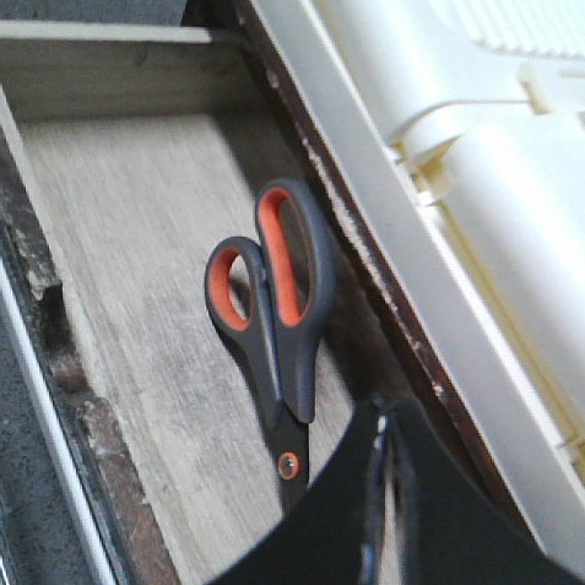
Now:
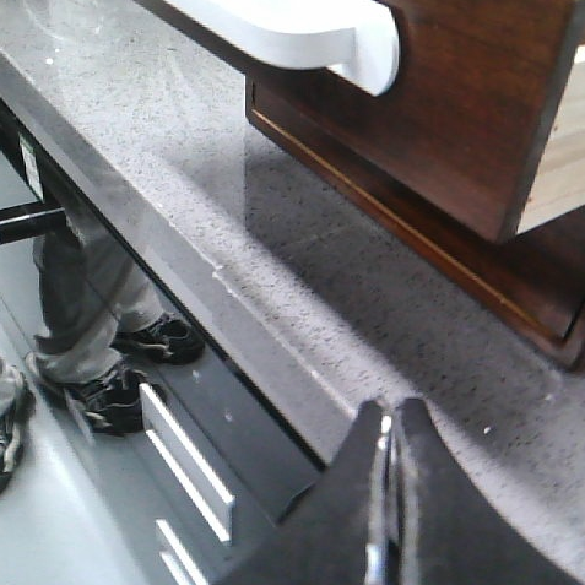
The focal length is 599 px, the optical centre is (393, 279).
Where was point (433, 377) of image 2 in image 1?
out of view
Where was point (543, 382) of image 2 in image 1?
out of view
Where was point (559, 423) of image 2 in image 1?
out of view
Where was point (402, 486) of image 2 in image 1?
on the gripper
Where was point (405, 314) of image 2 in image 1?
out of view
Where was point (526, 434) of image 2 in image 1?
out of view
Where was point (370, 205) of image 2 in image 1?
hidden
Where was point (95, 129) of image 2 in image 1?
out of view
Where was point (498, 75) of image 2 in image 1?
out of view
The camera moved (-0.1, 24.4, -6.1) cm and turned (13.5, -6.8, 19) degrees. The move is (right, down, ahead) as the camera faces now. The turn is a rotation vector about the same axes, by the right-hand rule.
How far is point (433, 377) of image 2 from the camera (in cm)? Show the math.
Same point in image 1: out of view, so can't triangulate
Depth by eye: about 30.4 cm
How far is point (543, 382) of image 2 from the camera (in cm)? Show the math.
Same point in image 1: out of view, so can't triangulate
Depth by eye: about 31.4 cm
